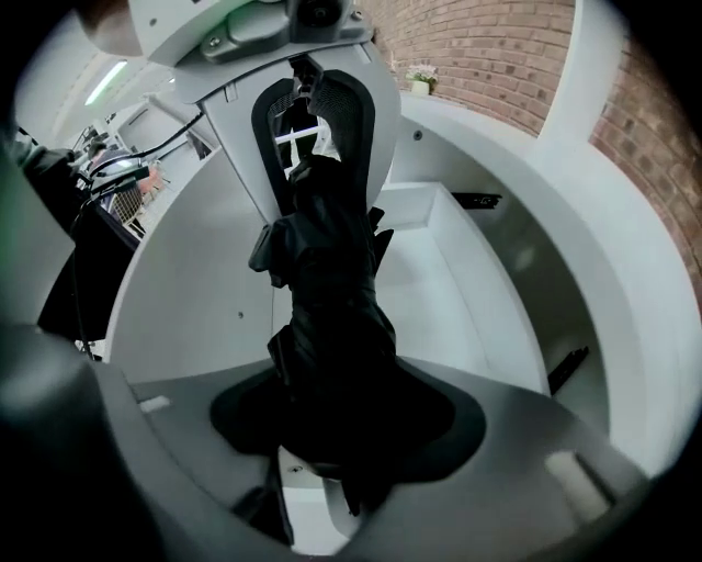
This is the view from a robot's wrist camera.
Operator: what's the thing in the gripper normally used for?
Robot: keeping off rain
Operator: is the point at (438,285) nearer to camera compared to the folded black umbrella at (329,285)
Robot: no
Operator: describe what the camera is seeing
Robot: A wrist camera looks down at a gripper with a bundled black fabric item, above a white drawer-like compartment, with a brick wall at the upper right.
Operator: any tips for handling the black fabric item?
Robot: Grip it firmly around the bundled middle and keep the loose folds from snagging on the white edges.
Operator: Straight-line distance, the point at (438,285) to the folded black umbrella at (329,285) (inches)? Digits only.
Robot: 7.7
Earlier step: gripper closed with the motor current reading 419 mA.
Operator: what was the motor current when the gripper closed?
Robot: The motor current read 419 mA when the gripper closed.
